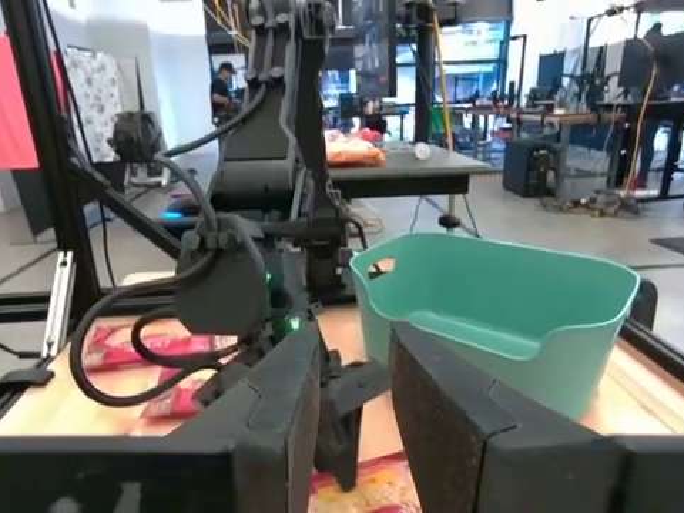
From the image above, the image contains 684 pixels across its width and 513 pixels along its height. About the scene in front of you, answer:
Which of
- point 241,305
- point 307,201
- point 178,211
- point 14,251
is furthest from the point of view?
point 14,251

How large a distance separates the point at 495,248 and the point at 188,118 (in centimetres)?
526.7

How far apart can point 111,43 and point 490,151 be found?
4316mm

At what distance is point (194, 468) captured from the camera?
0.112ft

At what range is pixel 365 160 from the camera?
1.01 m

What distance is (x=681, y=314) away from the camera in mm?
2337

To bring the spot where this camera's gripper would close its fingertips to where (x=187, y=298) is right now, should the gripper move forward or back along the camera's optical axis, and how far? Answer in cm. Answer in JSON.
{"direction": "forward", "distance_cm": 17.8}

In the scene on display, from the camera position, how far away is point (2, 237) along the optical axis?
3.87 meters

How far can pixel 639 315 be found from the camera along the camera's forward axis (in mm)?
642

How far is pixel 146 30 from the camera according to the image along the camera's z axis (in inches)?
191.85

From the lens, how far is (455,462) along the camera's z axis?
71mm

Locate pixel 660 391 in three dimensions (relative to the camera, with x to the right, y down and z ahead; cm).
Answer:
(32.9, 14.0, 49.4)

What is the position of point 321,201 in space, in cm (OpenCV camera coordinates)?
(-3.0, -7.6, 64.4)

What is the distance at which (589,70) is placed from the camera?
177.12 inches

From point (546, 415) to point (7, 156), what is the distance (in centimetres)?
483.0

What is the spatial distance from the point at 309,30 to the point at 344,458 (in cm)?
38.5

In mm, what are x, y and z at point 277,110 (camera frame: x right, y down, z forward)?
(-55, -122, 382)

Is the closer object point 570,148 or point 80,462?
point 80,462

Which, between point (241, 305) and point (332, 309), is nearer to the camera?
point (241, 305)

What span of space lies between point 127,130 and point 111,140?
0.21 meters

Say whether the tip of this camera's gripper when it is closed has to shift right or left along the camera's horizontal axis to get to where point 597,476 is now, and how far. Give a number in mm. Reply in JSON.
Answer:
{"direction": "right", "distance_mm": 19}

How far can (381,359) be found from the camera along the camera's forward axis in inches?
20.53

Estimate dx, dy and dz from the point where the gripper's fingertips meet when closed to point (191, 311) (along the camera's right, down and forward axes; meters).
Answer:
(-0.099, 0.015, 0.177)

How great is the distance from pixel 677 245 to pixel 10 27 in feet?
12.57

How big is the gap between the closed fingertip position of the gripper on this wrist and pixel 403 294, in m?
0.52

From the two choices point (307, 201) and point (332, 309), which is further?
point (332, 309)

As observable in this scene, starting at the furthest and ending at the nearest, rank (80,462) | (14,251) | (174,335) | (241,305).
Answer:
(14,251) → (174,335) → (241,305) → (80,462)
